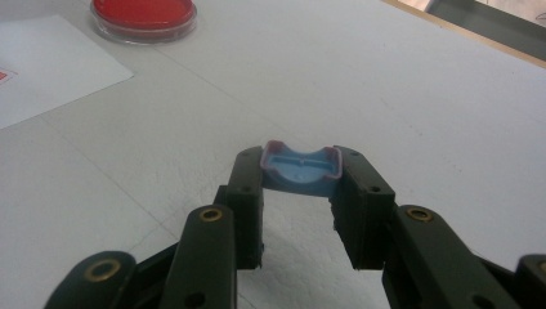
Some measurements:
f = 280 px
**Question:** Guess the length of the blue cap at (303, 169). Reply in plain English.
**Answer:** End to end, the blue cap at (303, 169) spans about 2.3 cm.

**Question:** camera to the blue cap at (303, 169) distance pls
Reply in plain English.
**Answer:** Looking through the camera, the blue cap at (303, 169) is about 8.1 cm away.

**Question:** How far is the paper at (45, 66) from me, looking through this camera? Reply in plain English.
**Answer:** The distance from the camera to the paper at (45, 66) is 18.0 cm.

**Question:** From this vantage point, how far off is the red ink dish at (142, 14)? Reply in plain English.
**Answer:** In camera coordinates, the red ink dish at (142, 14) has a depth of 21.5 cm.

